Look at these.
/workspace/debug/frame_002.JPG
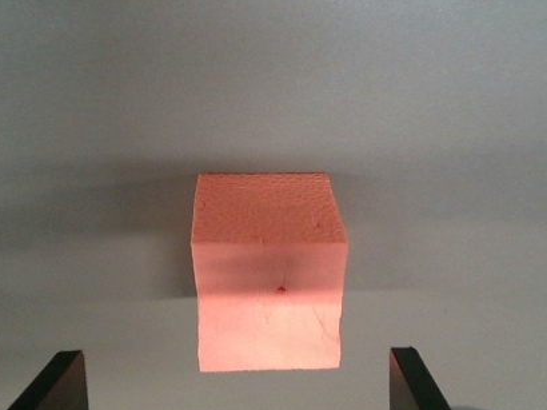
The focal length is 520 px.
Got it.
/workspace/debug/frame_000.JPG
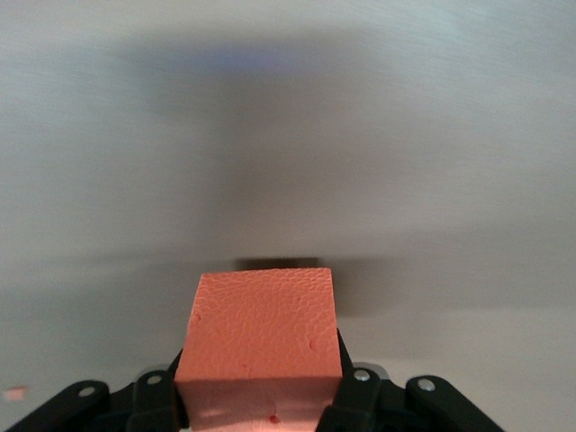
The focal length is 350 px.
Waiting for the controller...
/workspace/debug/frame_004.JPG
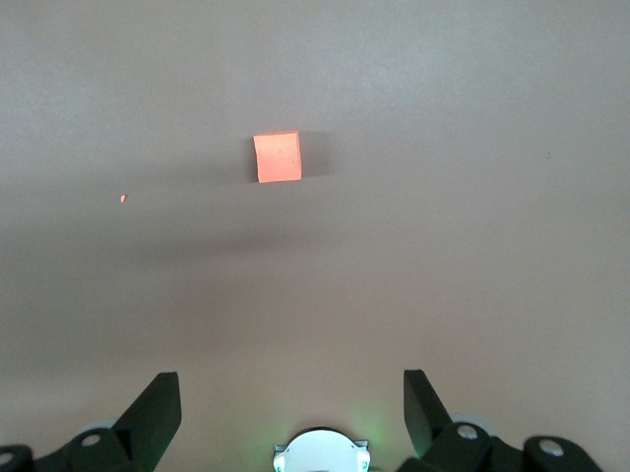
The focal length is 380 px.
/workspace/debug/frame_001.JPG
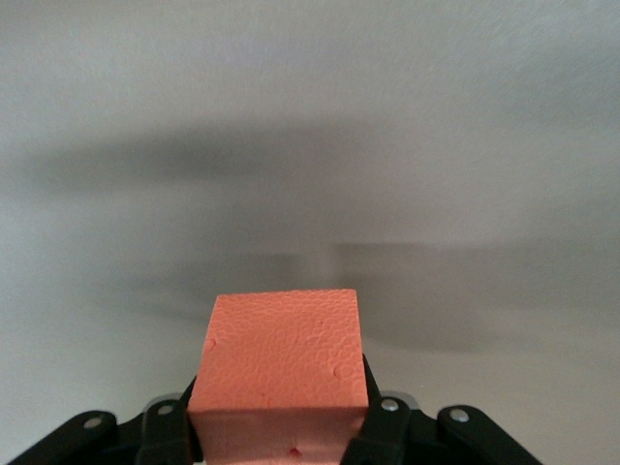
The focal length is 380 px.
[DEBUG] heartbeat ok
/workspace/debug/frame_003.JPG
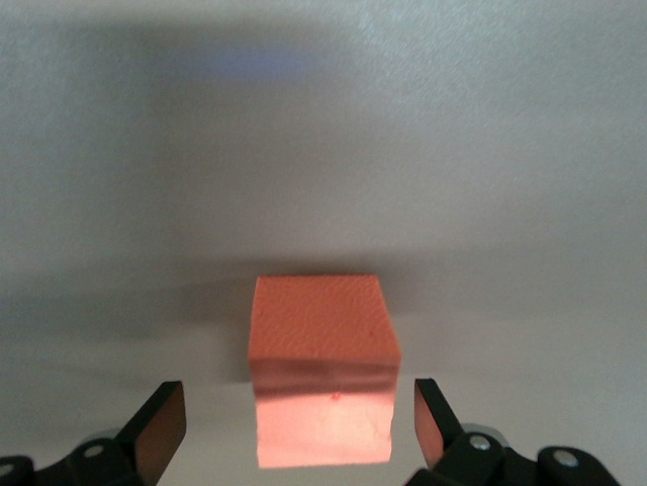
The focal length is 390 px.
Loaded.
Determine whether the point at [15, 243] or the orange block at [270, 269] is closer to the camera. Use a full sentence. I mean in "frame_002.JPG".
The point at [15, 243] and the orange block at [270, 269] differ in depth, and the closer of them is the orange block at [270, 269].
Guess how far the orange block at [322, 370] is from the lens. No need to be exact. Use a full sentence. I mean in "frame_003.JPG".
The camera sees the orange block at [322, 370] at a depth of 6 inches.
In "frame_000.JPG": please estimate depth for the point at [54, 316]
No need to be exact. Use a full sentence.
The point at [54, 316] appears at a camera distance of 8 inches.
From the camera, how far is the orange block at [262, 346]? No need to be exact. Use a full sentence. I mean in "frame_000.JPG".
The orange block at [262, 346] appears at a camera distance of 5 inches.
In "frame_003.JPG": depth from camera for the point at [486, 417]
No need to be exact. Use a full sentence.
The estimated depth of the point at [486, 417] from the camera is 10 inches.
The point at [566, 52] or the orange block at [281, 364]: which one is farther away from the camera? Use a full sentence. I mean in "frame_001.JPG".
Comparing how far the point at [566, 52] and the orange block at [281, 364] are from the camera, the farther is the point at [566, 52].
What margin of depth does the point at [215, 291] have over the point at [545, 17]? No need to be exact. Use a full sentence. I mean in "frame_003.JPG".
The depth gap between the point at [545, 17] and the farther point at [215, 291] is 2 inches.
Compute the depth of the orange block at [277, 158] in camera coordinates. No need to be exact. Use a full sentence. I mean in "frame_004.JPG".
The orange block at [277, 158] has a depth from the camera of 20 inches.
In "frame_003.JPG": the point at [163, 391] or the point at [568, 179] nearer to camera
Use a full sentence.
Of the point at [163, 391] and the point at [568, 179], the camera is closer to the point at [163, 391].
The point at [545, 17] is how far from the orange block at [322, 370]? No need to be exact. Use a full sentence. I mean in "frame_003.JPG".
The vector from the orange block at [322, 370] to the point at [545, 17] has a length of 6 inches.
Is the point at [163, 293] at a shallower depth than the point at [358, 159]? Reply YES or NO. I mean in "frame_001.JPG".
NO
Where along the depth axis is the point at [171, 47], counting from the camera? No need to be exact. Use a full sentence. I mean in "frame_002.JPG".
The range from the camera to the point at [171, 47] is 8 inches.
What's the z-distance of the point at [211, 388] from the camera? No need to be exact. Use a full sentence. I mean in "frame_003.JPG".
From where the picture was taken, the point at [211, 388] is about 9 inches away.
